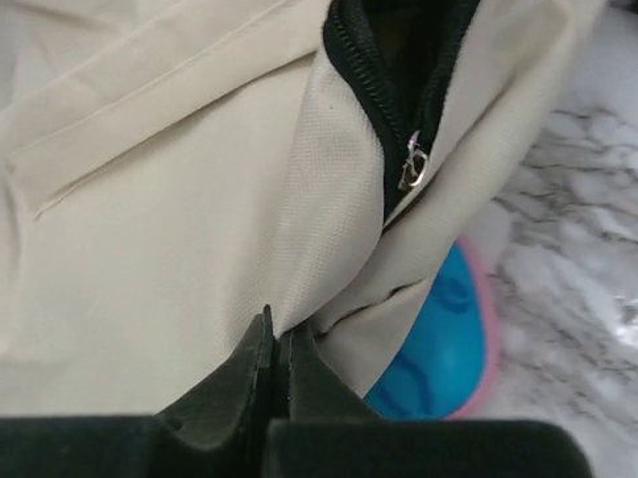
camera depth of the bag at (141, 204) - 10.5 inches
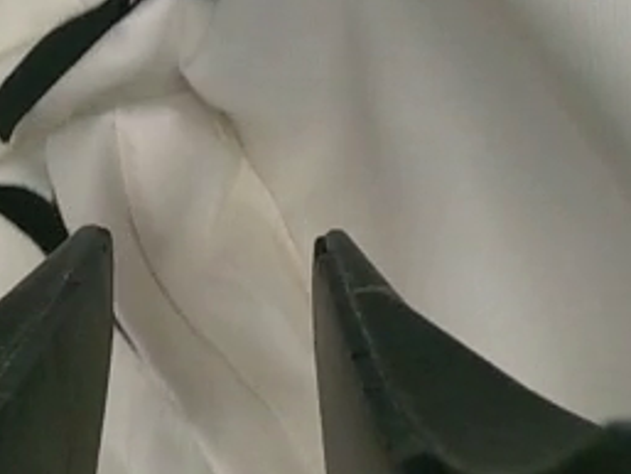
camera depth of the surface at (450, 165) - 6.8 inches
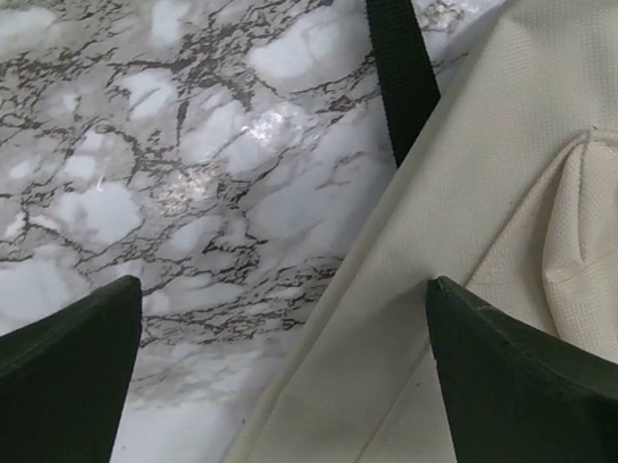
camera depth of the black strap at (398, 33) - 6.4 inches
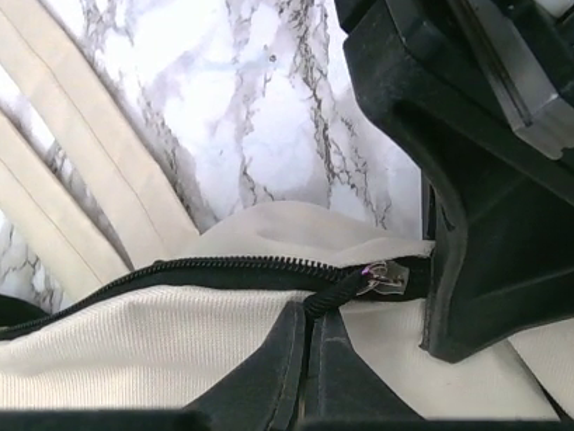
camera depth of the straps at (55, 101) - 14.4 inches
